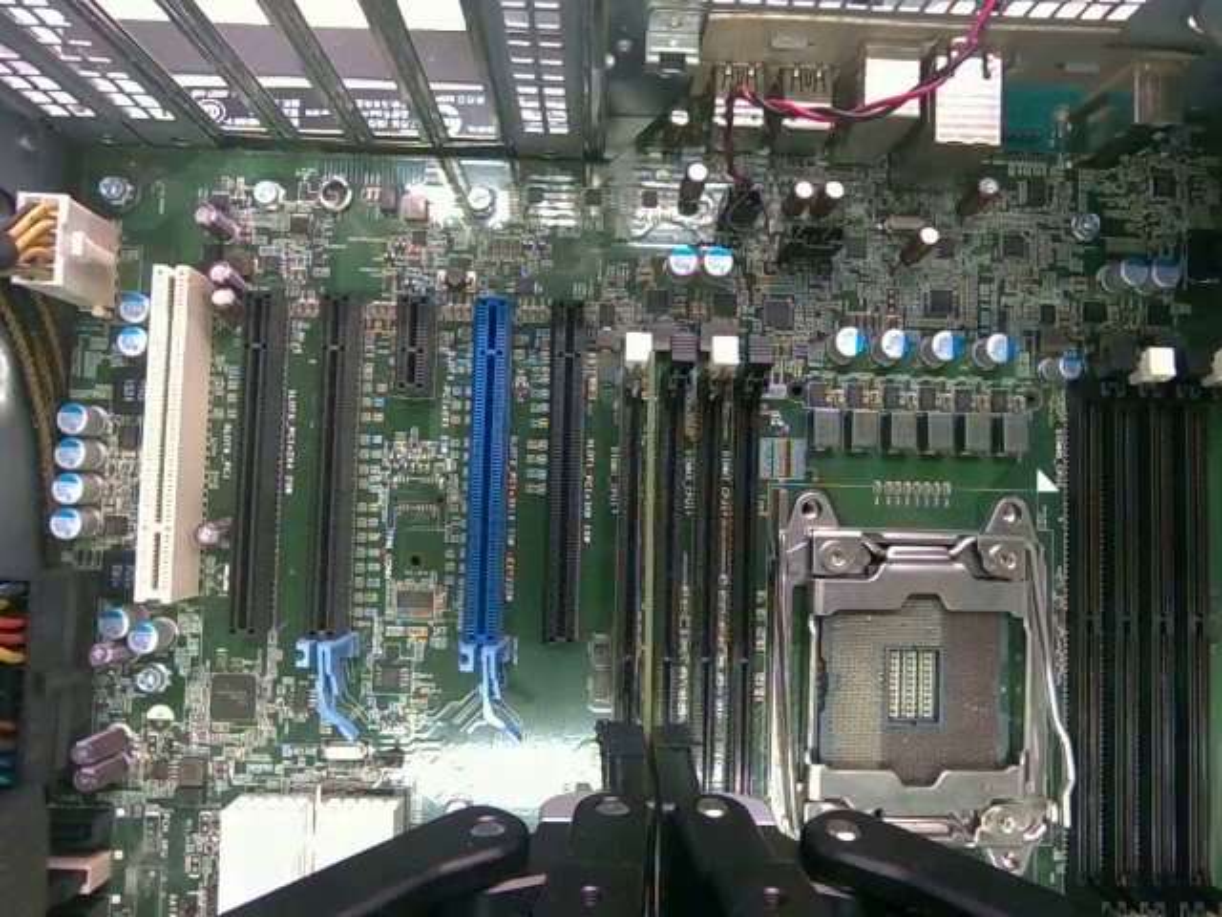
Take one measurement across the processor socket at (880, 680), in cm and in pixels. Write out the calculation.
Physical size ≈ 7.8 cm
Edge pixels: (771, 678), (1054, 685)
Size in the image = √((1054 − 771)² + (685 − 678)²) = 283 px
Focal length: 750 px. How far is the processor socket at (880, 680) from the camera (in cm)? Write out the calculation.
Depth = focal length × physical size / size in the image = 750 × 7.8 / 283 = 20.7 cm
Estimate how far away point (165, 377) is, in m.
0.19
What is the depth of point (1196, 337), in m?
0.21
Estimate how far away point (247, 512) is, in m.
0.20
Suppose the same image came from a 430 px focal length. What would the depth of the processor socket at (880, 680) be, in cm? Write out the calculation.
Depth = focal length × physical size / size in the image = 430 × 7.8 / 283 = 11.9 cm
